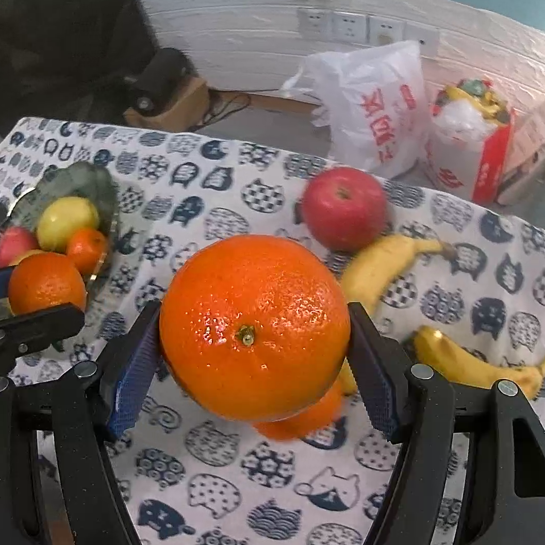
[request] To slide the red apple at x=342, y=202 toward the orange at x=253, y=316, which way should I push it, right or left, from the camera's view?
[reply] Left
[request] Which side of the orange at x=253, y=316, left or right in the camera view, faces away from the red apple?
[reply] Left
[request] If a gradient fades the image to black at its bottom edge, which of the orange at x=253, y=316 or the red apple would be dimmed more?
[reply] The orange
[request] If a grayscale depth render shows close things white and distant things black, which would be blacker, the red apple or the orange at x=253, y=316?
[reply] The red apple
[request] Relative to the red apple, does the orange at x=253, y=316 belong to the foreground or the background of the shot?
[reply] The foreground
